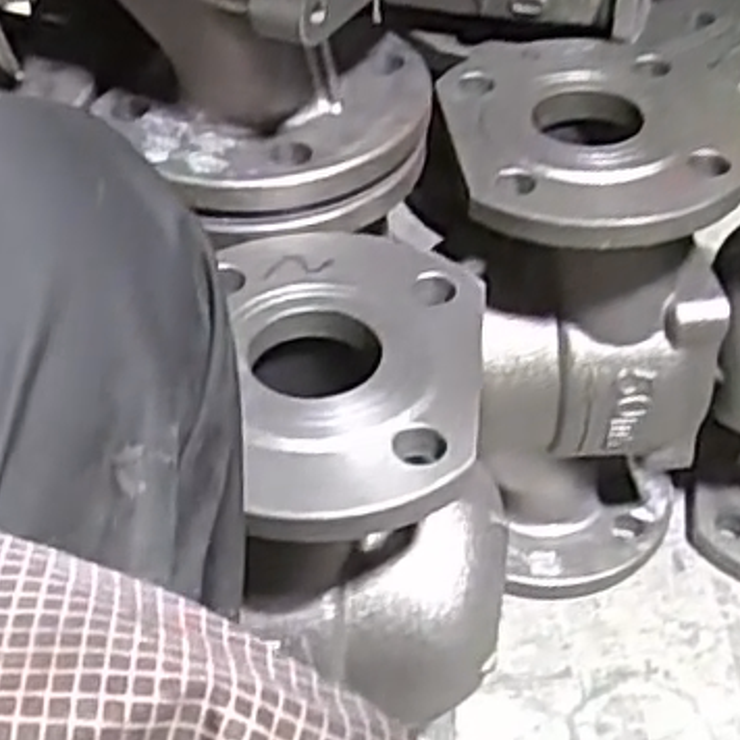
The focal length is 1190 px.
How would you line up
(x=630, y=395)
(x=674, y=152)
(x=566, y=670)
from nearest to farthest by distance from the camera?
(x=674, y=152)
(x=630, y=395)
(x=566, y=670)

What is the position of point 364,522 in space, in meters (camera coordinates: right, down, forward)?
(-0.002, 0.052, 0.404)

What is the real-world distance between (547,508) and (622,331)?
154 millimetres

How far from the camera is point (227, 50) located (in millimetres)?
499

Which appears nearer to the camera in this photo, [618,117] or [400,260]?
[400,260]

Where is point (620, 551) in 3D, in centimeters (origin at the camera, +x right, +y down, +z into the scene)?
(14.4, 10.5, 69.5)

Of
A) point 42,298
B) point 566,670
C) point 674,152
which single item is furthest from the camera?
point 566,670

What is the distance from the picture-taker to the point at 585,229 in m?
0.514

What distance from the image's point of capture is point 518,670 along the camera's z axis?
0.664 metres

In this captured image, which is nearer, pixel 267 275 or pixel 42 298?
pixel 42 298

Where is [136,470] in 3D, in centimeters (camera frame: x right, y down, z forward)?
(-4.8, 2.1, 24.1)

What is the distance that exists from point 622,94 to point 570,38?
4.8 centimetres

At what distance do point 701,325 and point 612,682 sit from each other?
0.680 feet

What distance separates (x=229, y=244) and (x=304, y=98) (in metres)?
0.074

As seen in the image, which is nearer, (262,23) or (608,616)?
(262,23)

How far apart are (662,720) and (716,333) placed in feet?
0.688

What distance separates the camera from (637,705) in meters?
0.648

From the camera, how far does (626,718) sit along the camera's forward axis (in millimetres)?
641

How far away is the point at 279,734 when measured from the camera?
163mm

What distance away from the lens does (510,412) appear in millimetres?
623

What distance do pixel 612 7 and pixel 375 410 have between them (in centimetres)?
28.9

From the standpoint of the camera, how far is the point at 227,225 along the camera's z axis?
50.7cm

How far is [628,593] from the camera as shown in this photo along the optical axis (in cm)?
70.0
